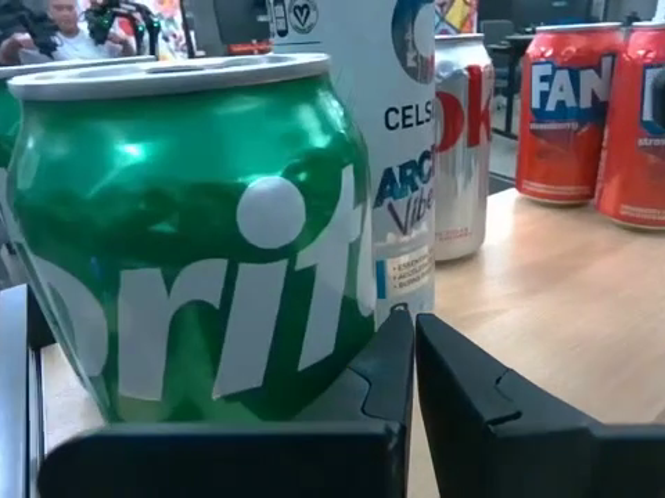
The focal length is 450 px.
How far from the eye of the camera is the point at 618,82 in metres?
0.255

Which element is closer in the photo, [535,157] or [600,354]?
[600,354]

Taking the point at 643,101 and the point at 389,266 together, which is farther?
the point at 643,101

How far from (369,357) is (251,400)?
0.095 feet

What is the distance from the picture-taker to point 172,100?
0.076m

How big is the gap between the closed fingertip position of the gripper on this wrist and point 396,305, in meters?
0.067

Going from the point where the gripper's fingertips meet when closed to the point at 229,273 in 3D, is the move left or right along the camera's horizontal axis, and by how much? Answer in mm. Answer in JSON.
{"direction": "left", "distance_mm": 38}

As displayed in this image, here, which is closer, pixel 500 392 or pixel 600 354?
pixel 500 392

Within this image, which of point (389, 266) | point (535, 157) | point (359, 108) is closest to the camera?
point (359, 108)

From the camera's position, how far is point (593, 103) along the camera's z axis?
27.5 cm

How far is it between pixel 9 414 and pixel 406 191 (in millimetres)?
140

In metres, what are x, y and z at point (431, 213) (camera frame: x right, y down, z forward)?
(0.039, -0.014, 0.172)

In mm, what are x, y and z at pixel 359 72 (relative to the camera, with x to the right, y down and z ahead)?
(9, -54, 137)

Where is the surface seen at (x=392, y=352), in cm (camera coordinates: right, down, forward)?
(1.1, 1.9, 8.0)

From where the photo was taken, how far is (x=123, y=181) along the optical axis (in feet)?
0.249

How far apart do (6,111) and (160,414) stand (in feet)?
0.341

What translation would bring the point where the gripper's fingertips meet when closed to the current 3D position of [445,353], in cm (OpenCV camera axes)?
(0.0, -0.1, -2.9)

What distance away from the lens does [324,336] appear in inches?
3.72

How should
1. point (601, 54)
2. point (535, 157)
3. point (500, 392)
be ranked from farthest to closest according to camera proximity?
1. point (535, 157)
2. point (601, 54)
3. point (500, 392)

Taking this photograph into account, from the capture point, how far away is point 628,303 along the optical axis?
20.7cm

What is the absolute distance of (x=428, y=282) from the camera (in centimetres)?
18.2

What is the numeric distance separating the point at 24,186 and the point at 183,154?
1.23 inches

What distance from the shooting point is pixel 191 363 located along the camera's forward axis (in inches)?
3.43

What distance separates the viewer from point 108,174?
3.01 inches

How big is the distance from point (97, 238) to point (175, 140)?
0.83 inches

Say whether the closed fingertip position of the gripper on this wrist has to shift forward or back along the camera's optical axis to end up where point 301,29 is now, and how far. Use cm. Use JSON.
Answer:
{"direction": "forward", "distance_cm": 3.0}

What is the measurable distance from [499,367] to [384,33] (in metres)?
0.105
